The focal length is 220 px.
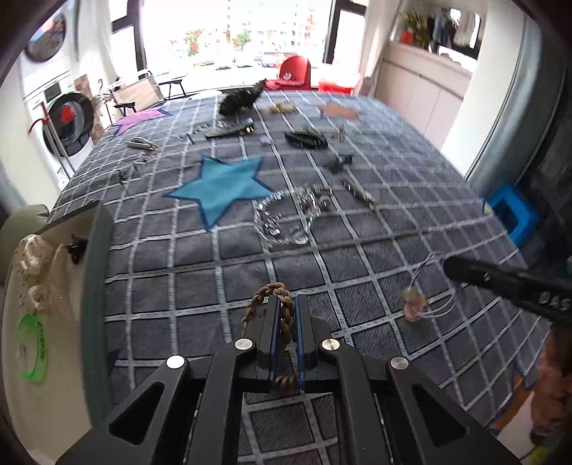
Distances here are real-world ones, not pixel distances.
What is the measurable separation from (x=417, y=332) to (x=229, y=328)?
154mm

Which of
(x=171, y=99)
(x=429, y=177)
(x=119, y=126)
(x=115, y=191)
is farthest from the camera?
(x=171, y=99)

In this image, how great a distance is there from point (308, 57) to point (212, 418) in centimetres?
236.1

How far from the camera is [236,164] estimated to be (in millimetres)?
264

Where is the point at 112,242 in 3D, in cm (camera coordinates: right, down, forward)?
(-18.8, -0.3, 18.2)

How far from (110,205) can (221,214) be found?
0.163 meters

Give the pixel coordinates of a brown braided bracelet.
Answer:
[266, 293]

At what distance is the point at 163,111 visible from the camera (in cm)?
40.1

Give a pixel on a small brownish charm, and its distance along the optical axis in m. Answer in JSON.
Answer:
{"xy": [415, 304], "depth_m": 0.154}

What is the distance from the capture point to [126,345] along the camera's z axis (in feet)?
0.421

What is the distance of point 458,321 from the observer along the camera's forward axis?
0.521 feet

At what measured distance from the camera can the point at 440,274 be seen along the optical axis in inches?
7.45

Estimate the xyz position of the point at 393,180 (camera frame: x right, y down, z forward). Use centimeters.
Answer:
(14.7, -9.0, 27.3)

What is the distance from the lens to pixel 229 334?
14.7 centimetres

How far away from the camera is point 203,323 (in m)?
0.150

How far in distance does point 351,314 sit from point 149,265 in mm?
180

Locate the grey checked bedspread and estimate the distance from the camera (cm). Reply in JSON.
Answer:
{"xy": [358, 286], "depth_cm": 17.7}

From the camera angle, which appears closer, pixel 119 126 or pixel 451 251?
pixel 451 251

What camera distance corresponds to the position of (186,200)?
222 millimetres

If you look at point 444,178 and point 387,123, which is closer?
point 444,178
